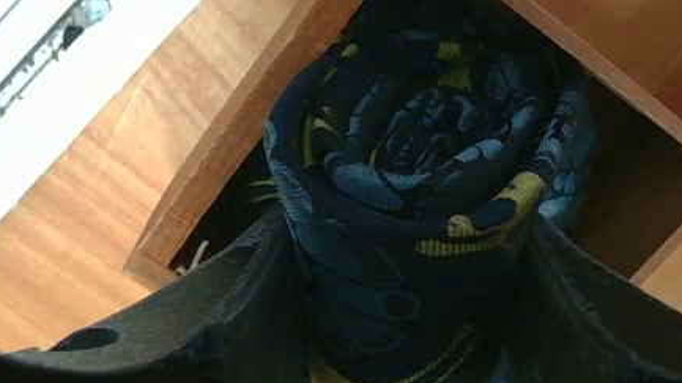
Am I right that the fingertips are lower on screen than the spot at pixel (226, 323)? No.
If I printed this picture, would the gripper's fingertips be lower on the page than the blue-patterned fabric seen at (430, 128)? Yes.
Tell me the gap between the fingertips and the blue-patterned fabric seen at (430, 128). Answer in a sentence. Distance from the claw tips to the blue-patterned fabric seen at (430, 128) is estimated at 4 cm.
